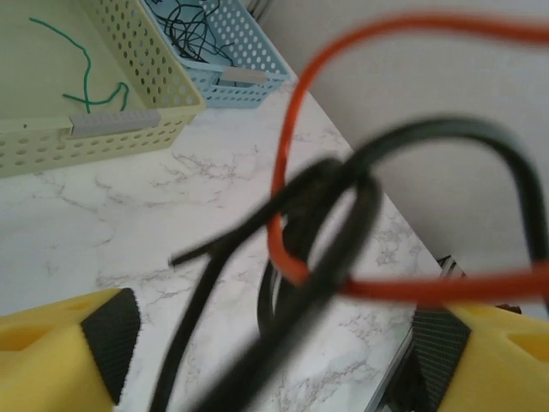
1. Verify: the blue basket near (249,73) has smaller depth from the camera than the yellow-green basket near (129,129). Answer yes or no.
no
